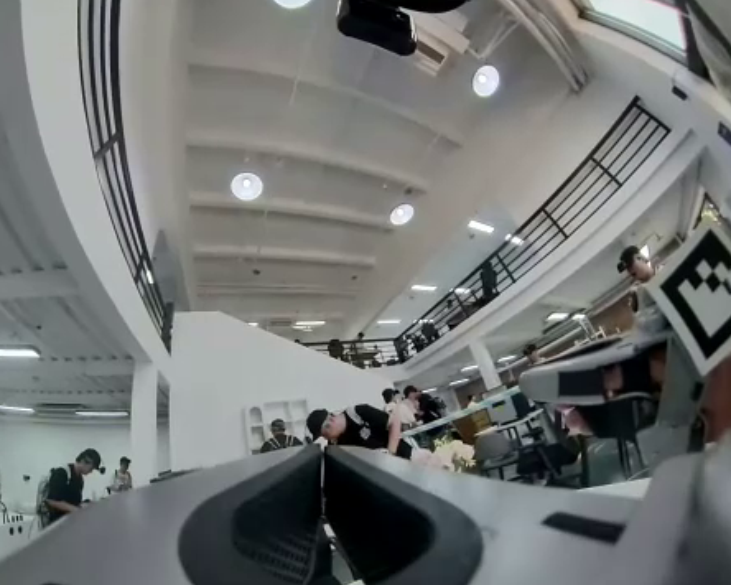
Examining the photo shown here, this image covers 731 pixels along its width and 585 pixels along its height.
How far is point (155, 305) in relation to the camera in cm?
311.8

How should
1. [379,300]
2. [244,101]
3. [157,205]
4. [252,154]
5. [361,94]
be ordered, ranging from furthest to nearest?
[379,300], [252,154], [361,94], [244,101], [157,205]

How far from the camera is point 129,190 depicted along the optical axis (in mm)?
1866

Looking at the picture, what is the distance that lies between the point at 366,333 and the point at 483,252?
5833 millimetres

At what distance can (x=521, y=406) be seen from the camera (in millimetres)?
2768

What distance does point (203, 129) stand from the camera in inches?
148.46

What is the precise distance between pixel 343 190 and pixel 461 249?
4326 mm

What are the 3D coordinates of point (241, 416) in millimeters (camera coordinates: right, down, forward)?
(-1875, 1898, 3212)

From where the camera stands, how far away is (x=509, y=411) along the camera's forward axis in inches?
109.37

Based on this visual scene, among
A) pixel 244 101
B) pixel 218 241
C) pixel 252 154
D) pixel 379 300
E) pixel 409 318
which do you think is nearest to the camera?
pixel 244 101

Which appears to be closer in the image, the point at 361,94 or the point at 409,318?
the point at 361,94

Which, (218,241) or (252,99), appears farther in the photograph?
(218,241)

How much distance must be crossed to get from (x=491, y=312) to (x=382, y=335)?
693.3 cm

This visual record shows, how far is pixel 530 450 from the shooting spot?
1940 mm

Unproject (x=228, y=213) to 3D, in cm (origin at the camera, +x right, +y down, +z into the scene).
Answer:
(-332.7, -205.4, 550.3)

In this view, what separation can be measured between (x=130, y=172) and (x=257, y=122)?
2.763 metres

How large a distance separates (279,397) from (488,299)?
4915 millimetres

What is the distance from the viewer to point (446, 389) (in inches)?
372.56

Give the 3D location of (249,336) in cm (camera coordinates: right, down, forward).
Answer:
(-207.8, 78.4, 409.6)

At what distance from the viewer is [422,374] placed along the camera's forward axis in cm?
719.5

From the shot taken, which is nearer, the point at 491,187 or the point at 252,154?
the point at 252,154

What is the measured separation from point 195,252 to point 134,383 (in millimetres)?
4698

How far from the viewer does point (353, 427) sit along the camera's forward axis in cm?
165.2
